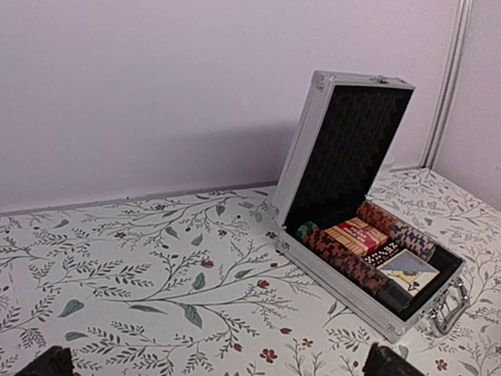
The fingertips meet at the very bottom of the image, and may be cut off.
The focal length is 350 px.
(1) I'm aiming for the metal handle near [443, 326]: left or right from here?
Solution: right
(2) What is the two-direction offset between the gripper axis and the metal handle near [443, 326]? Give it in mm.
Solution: 271 millimetres right and 208 millimetres down
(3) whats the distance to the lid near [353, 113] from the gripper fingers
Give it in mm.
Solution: 377 millimetres
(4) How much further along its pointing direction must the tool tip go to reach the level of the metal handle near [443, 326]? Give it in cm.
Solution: 18 centimetres
